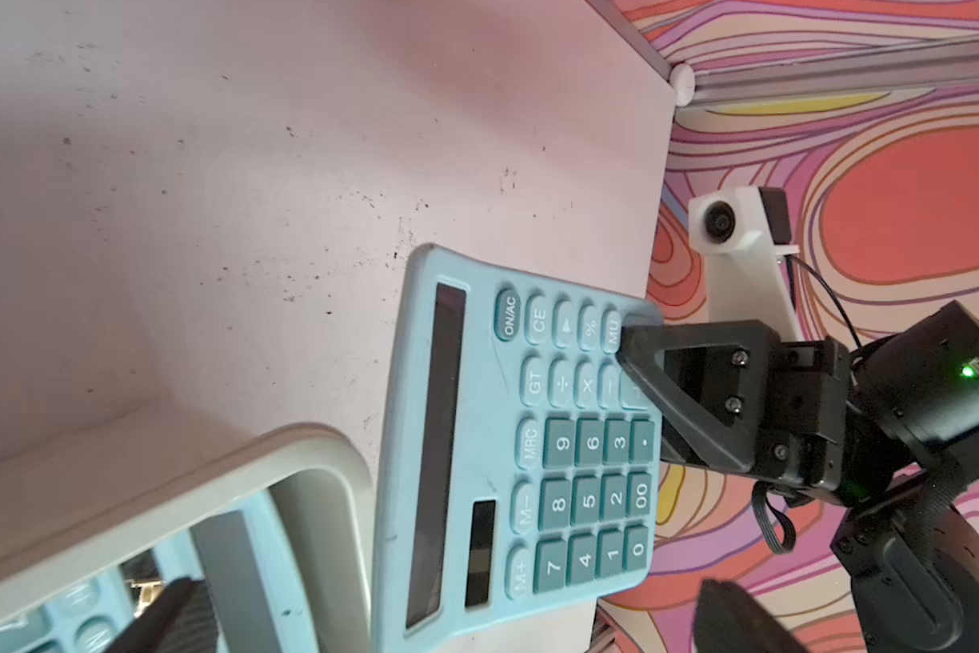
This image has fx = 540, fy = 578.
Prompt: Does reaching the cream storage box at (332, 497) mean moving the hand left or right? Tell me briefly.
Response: Going by the photo, left.

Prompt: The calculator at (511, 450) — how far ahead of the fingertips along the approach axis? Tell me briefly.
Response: About 3.6 inches.

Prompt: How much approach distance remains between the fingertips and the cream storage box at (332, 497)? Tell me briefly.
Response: I'd say 3.5 inches.

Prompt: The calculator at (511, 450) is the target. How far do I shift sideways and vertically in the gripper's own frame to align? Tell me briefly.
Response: It's 0.4 inches right and 1.8 inches down.

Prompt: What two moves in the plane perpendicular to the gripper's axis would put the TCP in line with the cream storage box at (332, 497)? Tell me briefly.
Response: The gripper should go 2.3 inches left and 2.5 inches down.

